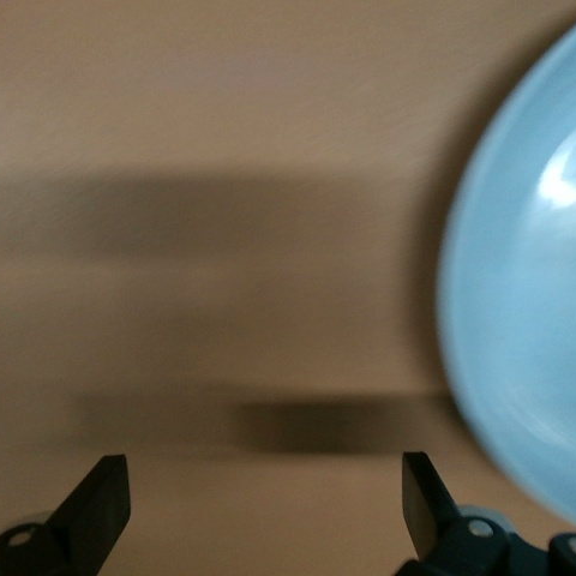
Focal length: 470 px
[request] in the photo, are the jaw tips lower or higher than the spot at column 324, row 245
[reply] lower
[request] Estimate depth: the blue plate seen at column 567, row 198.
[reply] 15.9 cm
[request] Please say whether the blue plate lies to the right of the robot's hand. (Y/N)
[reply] Y
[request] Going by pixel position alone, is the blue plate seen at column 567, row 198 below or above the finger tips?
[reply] above
